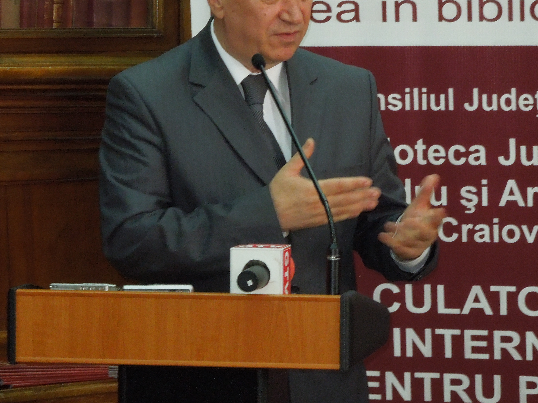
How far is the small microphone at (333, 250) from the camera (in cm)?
456.0
